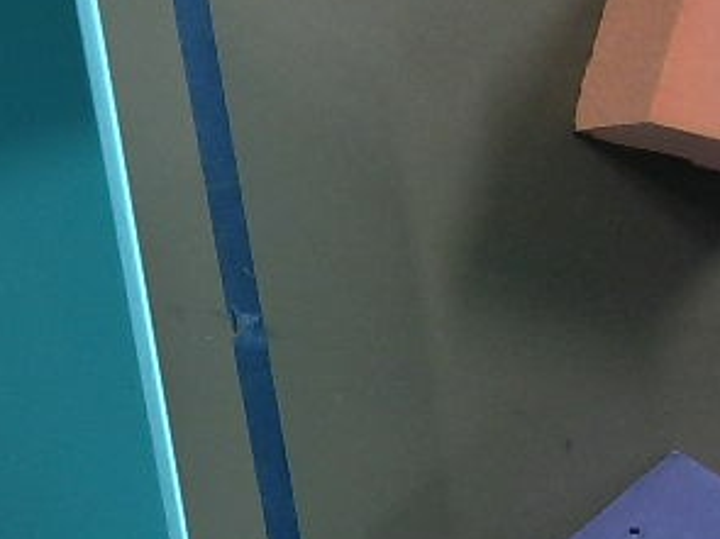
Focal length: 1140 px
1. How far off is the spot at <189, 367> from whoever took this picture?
Approximately 0.332m
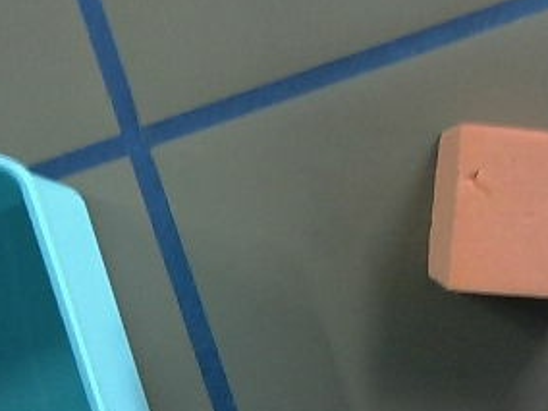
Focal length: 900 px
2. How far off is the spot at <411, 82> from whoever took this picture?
Approximately 0.388m
